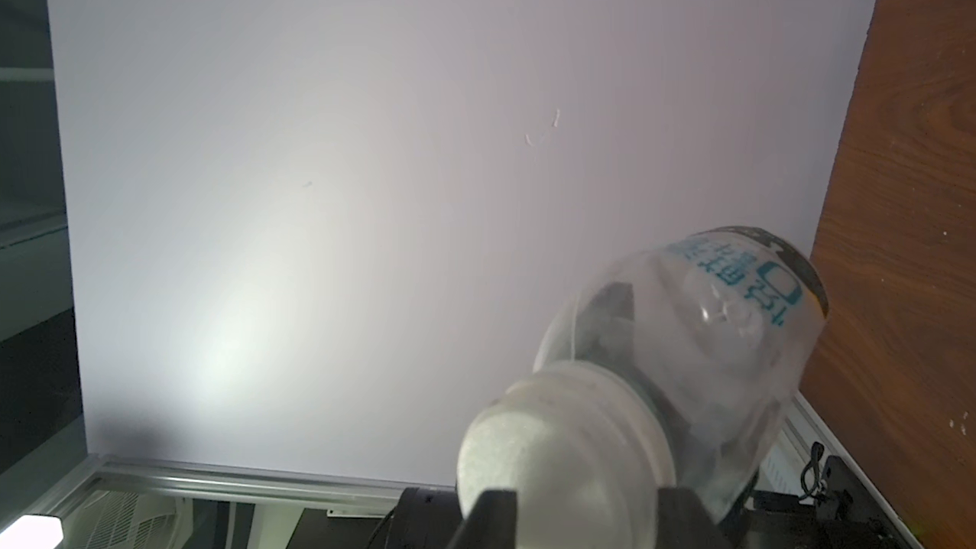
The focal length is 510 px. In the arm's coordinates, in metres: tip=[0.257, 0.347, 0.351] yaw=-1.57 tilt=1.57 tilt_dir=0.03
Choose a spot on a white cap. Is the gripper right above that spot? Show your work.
White cap: pixel (592, 512)
Spot straight below the gripper: (567, 516)
Gap right in the picture ≈ 0.008 m
Gap up in the picture ≈ -0.003 m
Picture right, in the arm's axes = (cos(yaw), sin(yaw)) = (cos(-1.57), sin(-1.57)) = (0.001, -1.000)
Picture up, in the arm's axes = (-sin(yaw), cos(yaw)) = (1.000, 0.001)
Move = gap right × picture right + gap up × picture up = 0.008 × (0.001, -1.000) + (-0.003) × (1.000, 0.001) = (-0.003, -0.008) m
Target = tip + move = (0.257, 0.347) + (-0.003, -0.008) = (0.254, 0.339) m
Length of the move = √((-0.003)² + (-0.008)²) = 0.009 m
Lined up (within 0.02 m)? 0.009 < 0.02, so yes
